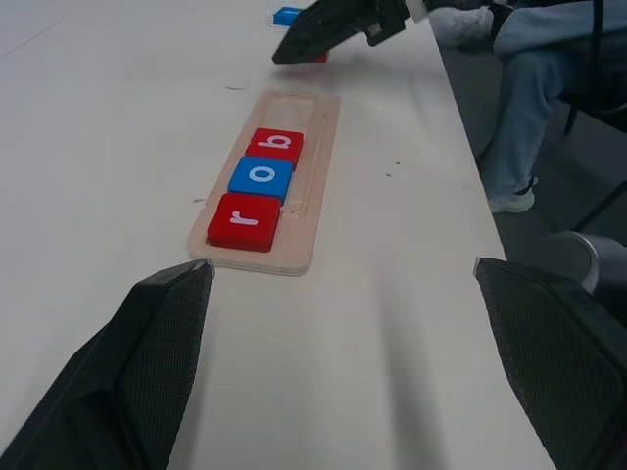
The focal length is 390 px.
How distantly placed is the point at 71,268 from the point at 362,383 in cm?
14.4

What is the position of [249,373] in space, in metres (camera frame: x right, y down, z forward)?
(-0.026, 0.055, 0.155)

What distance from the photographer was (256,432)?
14.0 cm

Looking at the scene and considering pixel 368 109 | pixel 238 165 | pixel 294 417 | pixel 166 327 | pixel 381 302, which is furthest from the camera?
pixel 368 109

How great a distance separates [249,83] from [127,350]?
0.293m

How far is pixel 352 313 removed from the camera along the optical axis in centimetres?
17.6

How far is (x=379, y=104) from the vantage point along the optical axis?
0.310 m

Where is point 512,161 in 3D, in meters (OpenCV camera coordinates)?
(0.524, -0.200, 1.010)

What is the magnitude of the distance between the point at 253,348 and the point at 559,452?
0.116m

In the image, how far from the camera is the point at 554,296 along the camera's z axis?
0.072 m

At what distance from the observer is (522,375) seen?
0.083 m

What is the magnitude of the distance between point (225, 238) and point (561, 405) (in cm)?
15.2

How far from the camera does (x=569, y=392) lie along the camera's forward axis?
0.068 metres

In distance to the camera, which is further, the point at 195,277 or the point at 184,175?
the point at 184,175

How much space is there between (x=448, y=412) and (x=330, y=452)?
0.048 meters

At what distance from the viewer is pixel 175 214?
0.209m

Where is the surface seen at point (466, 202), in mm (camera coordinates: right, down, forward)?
(93, -21, 234)

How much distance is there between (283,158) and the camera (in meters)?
0.240

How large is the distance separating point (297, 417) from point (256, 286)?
0.206 ft

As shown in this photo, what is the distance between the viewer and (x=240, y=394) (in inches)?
5.86

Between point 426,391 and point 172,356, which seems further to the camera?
point 426,391

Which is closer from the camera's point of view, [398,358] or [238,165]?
[398,358]

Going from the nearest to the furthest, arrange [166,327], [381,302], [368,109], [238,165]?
[166,327], [381,302], [238,165], [368,109]
